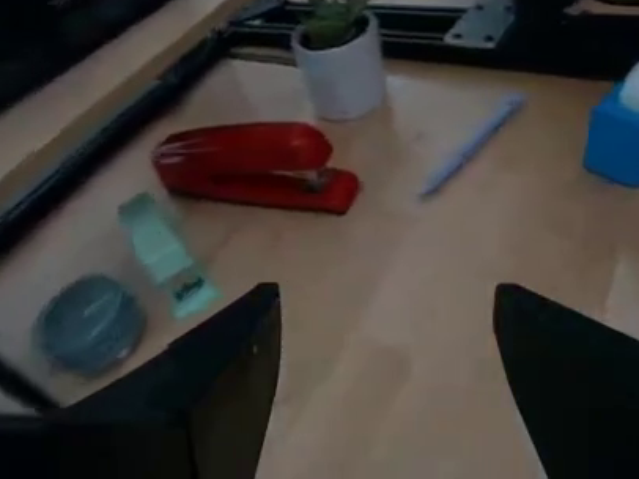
**How far is the plant @ (340, 55) in front of your fingers, counting only the direction they point (centimeters)? Just the number.**
34.8

**Aligning with the plant @ (340, 55). Lateral correction? Vertical correction (centimeters)?**
left: 1.1 and up: 3.7

